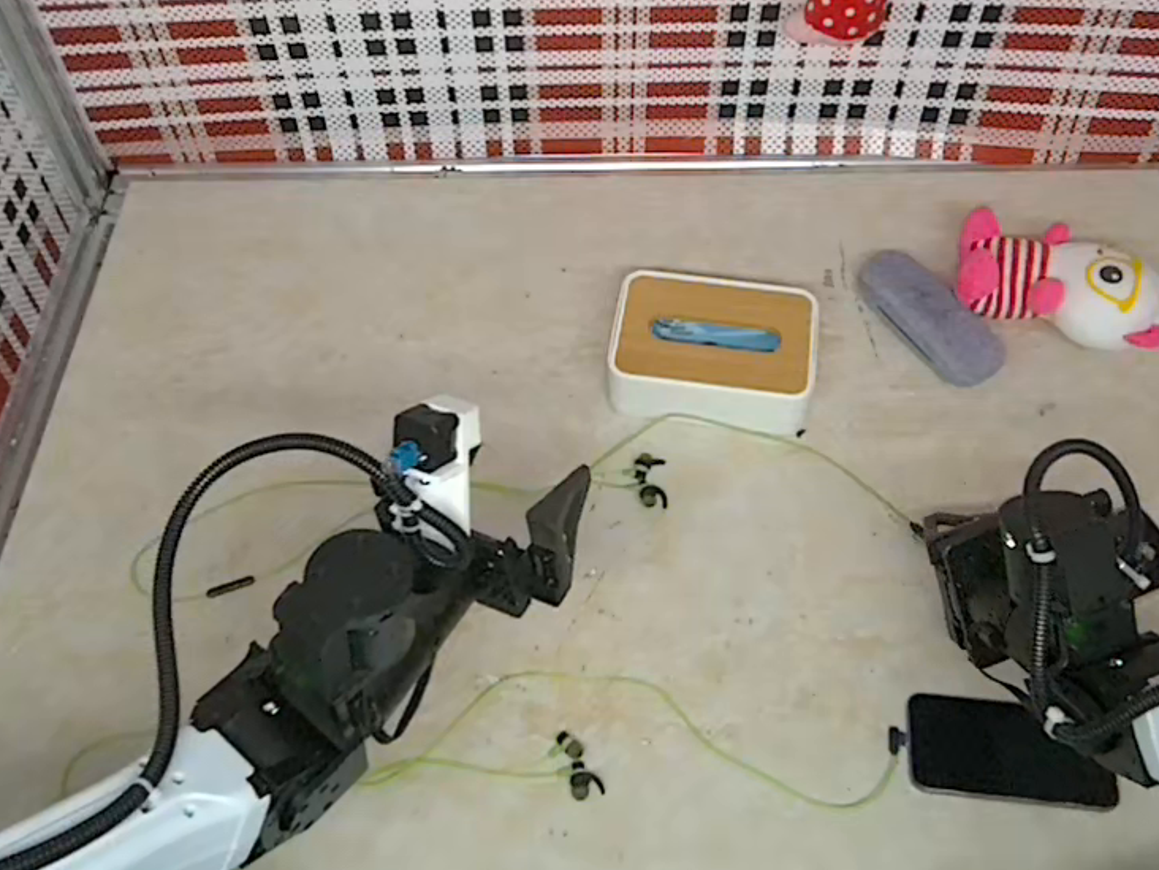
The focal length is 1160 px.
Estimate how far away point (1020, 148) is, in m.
1.268
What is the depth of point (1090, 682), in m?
0.661
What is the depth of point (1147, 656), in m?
0.677
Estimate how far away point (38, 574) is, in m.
0.955
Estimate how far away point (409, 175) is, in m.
1.296
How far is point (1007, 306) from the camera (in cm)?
107.0
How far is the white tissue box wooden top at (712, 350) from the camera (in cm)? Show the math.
True size: about 18.6 cm
Endpoints: (607, 334), (817, 366)
Size in pixels = sqrt((817 - 607)^2 + (366 - 334)^2) = 212 px
Distance = focal length * true size / size in pixels = 1160 * 18.6 / 212 = 101.8 cm
